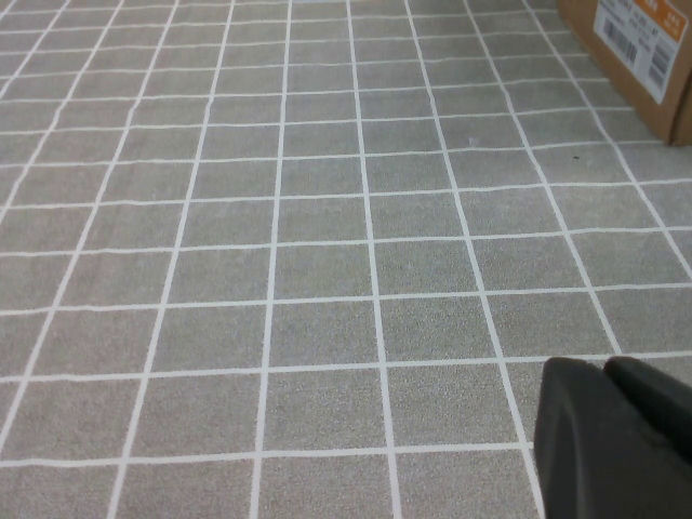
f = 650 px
> Compute the depth of the white barcode label seen at <638, 49> in camera coordinates. (in mm)
Approximately 398 mm
> Please estimate how far the spot at pixel <415, 324> lies from the spot at pixel <654, 430>. (in mm)
Approximately 198 mm
> What distance is the spot at pixel <382, 42> from the camera at in mm?
Approximately 491 mm
> depth of the spot at pixel <135, 81>
(in mm)
Approximately 456 mm
> camera to the spot at pixel <415, 324> distance pls
(in mm)
Approximately 284 mm
> what depth is the spot at pixel <654, 430> at
(in mm)
Approximately 85 mm
> Find which of the spot at pixel <248, 452> and the spot at pixel <331, 156> lies farther from the camera.
The spot at pixel <331, 156>
